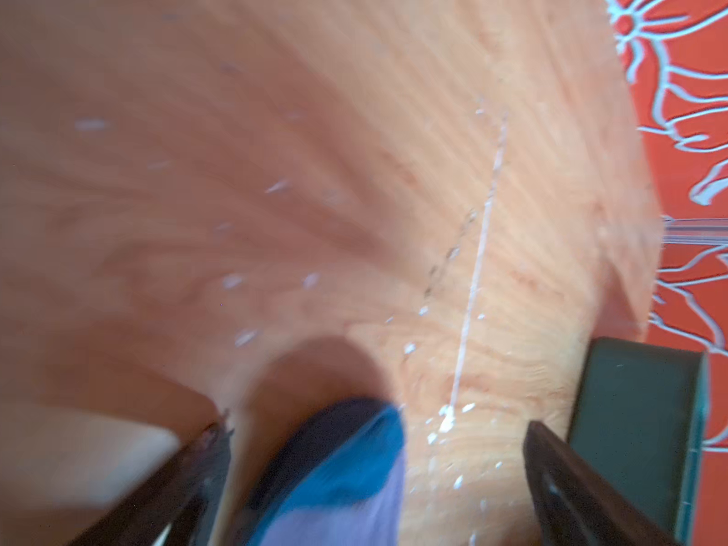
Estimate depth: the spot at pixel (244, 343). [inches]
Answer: About 4.0 inches.
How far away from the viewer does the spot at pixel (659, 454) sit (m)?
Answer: About 0.253 meters.
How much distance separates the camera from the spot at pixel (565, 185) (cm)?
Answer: About 25.1 centimeters.
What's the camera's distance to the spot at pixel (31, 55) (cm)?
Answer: About 6.7 centimeters.
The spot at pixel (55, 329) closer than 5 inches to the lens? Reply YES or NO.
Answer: YES.
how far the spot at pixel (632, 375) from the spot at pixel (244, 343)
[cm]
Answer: About 35.6 centimeters.
